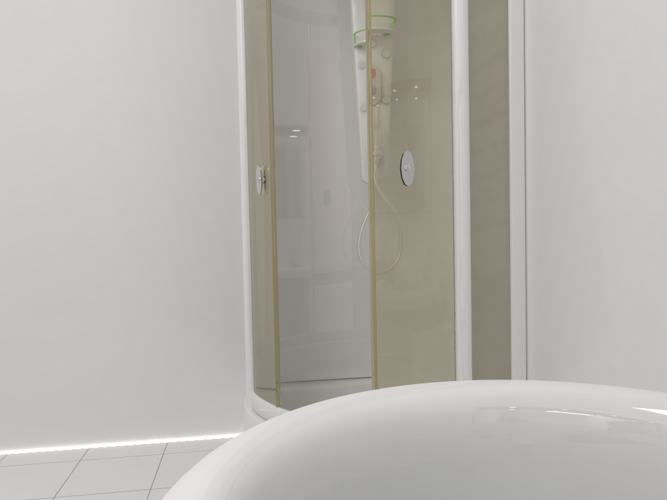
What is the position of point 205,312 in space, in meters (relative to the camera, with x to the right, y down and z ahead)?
(-0.57, 0.28, 2.59)

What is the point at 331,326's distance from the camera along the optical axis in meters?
2.66

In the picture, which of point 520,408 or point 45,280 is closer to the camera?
point 520,408

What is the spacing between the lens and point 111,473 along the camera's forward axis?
226cm

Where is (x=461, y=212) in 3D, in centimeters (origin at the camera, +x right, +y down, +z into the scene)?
(40, -12, 179)

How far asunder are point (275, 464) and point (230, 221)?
1899mm

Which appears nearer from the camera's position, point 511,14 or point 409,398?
point 409,398

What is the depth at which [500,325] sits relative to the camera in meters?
1.86

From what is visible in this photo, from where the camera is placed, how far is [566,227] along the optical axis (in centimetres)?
164

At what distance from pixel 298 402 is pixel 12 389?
1.23 m

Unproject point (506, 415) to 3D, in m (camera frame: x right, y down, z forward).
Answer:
(0.30, 0.29, 1.01)

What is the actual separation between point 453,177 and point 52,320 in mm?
1813

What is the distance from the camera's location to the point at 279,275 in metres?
2.61

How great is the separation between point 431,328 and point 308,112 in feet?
4.08

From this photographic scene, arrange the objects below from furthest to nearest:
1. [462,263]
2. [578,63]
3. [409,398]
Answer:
1. [462,263]
2. [578,63]
3. [409,398]

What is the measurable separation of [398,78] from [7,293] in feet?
6.14

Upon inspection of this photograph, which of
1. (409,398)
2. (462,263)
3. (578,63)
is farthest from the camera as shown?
(462,263)

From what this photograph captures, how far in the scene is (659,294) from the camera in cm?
128

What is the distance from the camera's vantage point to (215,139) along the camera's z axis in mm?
2570

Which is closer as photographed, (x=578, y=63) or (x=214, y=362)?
(x=578, y=63)

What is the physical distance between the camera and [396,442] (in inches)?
37.9

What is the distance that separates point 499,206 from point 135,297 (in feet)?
5.26

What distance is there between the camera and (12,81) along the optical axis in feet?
7.99
